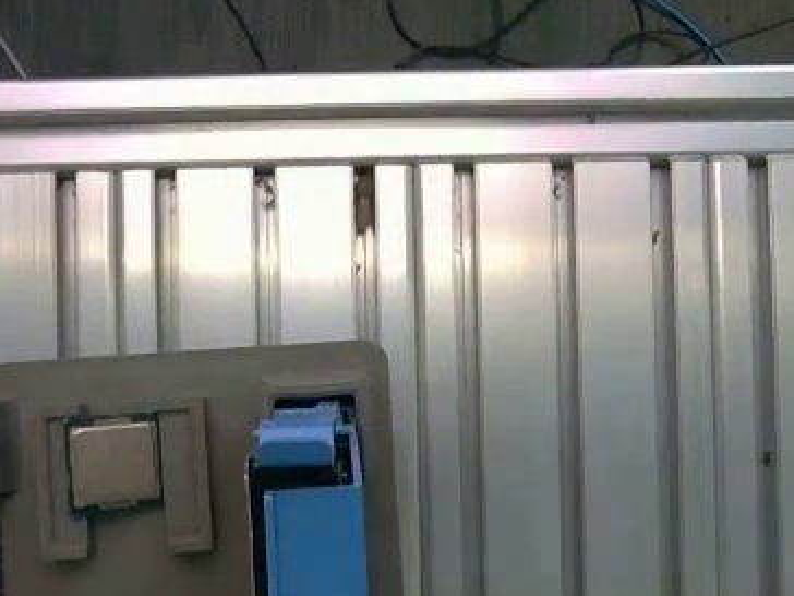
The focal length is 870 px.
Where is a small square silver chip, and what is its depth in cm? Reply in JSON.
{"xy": [114, 463], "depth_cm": 32.7}
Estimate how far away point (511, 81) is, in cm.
35.0
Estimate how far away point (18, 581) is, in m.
0.335
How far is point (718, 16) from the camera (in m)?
1.208
